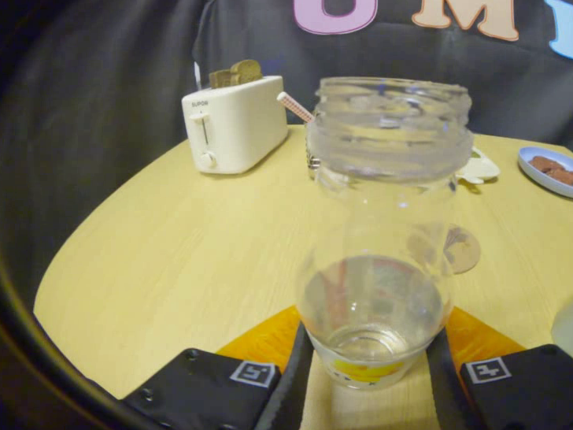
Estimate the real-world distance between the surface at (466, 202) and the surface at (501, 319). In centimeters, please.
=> 21.2
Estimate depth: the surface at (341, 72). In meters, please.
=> 0.646
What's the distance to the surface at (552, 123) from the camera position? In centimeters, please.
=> 44.3
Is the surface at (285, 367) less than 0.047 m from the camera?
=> No.
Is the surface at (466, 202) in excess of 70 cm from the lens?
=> No.
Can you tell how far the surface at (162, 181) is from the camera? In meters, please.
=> 0.478
